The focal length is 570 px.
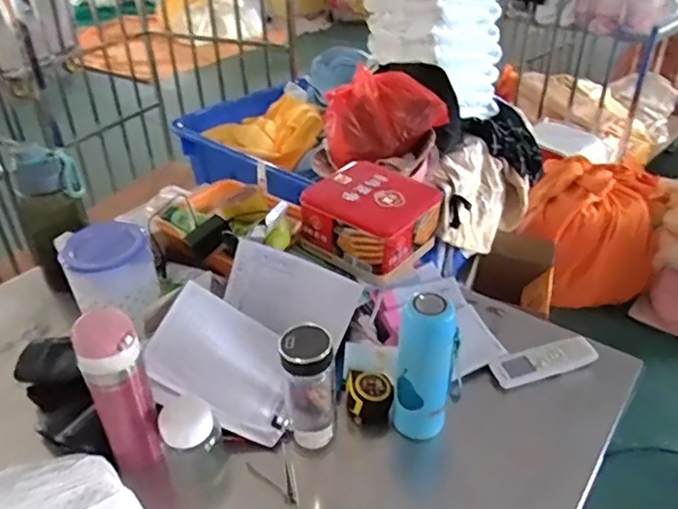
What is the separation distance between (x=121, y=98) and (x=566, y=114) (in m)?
2.039

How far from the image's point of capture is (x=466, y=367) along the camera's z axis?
2.824 feet

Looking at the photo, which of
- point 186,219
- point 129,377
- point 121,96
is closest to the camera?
point 129,377

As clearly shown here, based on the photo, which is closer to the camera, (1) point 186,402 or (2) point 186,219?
(1) point 186,402

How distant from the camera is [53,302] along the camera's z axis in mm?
1060

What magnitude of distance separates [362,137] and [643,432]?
1.248 meters

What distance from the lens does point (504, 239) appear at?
5.304 ft

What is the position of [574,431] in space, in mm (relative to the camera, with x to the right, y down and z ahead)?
(329, 248, 799)

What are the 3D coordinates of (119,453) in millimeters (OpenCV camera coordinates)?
(-280, 252, 725)

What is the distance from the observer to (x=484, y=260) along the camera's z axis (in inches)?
63.16

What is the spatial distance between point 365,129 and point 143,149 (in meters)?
1.755

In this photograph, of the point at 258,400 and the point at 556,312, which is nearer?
the point at 258,400

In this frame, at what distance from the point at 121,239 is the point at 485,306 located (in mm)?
600

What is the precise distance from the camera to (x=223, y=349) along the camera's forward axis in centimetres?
79.6

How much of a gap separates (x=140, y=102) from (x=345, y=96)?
172.9 cm

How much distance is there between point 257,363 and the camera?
0.804 metres

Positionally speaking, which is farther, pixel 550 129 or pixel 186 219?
pixel 550 129

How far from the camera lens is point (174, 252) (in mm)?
1088

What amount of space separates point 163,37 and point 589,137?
1.887m

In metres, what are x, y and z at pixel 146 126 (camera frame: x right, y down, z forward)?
(-0.924, -0.613, 2.739)

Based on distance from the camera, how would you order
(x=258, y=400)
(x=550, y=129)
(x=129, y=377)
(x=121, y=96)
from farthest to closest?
(x=121, y=96) → (x=550, y=129) → (x=258, y=400) → (x=129, y=377)

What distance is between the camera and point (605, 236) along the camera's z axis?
6.312 feet

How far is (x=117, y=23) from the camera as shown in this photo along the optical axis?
96.88 inches
